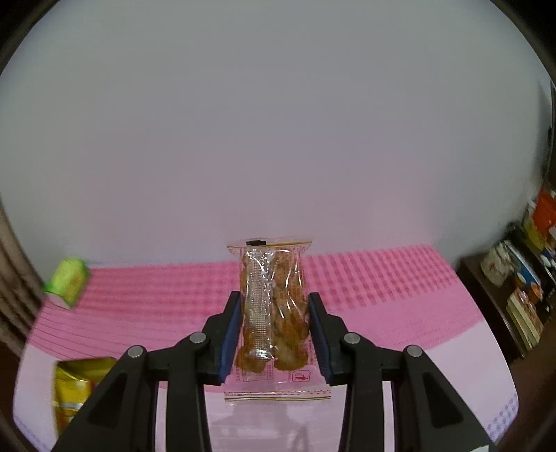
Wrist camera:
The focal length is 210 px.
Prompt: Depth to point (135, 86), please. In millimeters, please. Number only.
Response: 243

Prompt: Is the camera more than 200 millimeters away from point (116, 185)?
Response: Yes

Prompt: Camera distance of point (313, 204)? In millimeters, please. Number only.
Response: 442

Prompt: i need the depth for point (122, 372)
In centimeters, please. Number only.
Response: 5.0

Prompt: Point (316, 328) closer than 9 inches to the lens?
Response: Yes

